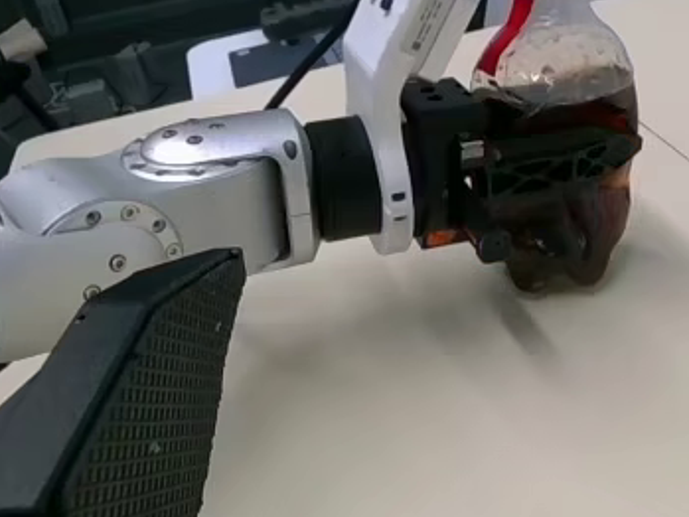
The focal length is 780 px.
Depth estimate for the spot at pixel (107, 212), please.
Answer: roughly 25.5 cm
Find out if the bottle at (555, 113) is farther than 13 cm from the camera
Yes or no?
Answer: yes
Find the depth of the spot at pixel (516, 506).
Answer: roughly 26.5 cm
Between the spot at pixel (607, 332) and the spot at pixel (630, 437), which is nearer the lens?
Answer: the spot at pixel (630, 437)
